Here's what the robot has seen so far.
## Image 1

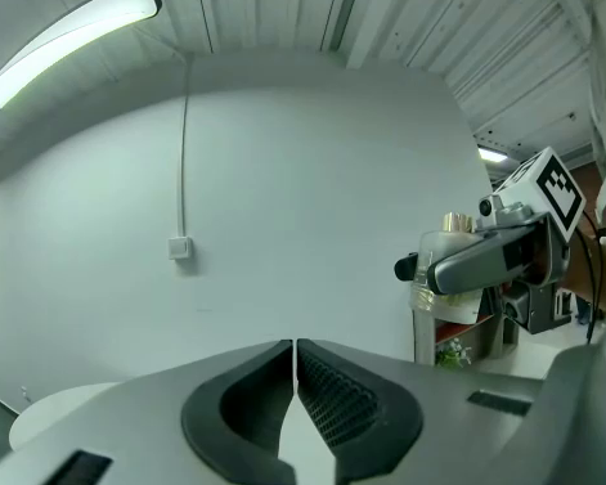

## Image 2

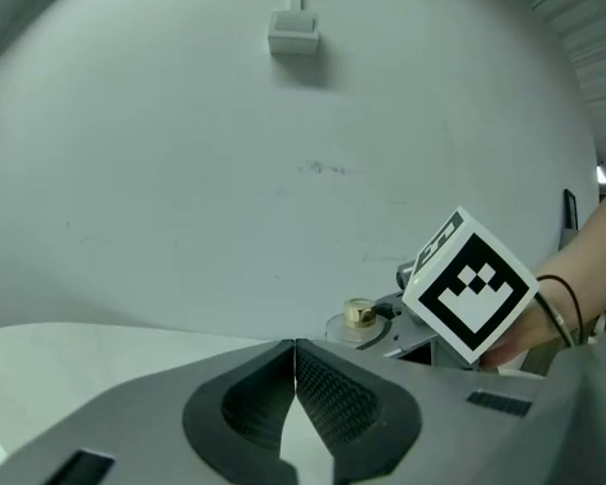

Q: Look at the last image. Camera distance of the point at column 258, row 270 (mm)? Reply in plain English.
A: Roughly 331 millimetres from the viewpoint.
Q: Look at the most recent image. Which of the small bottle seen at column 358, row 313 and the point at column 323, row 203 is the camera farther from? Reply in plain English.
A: That would be the point at column 323, row 203.
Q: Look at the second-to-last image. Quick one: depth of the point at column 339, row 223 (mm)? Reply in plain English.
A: The point at column 339, row 223 sits about 837 millimetres away.
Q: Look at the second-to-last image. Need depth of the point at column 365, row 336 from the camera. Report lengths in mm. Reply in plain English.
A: I'd say 797 millimetres.
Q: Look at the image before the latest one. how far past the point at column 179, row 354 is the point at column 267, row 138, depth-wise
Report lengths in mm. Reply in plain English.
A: Depth difference is 166 millimetres.
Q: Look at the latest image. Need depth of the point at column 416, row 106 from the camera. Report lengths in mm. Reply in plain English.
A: 307 millimetres, roughly.
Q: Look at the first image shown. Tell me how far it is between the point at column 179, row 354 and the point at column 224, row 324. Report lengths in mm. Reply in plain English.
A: My estimate is 261 millimetres.
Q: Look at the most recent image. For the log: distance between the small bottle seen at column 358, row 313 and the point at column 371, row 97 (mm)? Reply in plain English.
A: roughly 363 millimetres
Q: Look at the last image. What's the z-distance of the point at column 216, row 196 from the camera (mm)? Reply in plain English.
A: That's 308 millimetres.
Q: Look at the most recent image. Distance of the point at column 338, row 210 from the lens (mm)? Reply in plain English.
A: The point at column 338, row 210 sits about 325 millimetres away.
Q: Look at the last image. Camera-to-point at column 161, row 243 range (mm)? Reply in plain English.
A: 311 millimetres, roughly.
